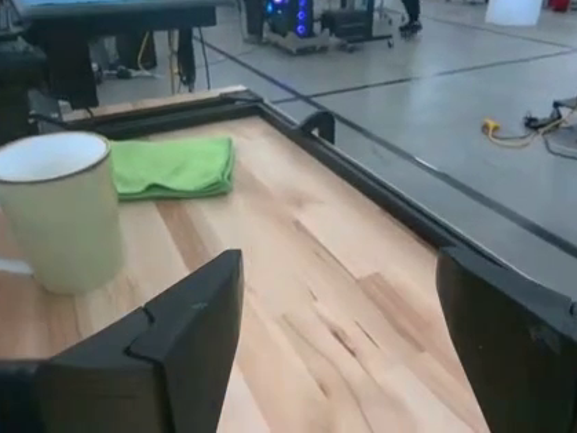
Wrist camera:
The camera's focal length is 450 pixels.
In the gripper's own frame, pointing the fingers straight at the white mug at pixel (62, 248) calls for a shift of 201 mm left and 118 mm down.
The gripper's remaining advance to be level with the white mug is 224 mm.
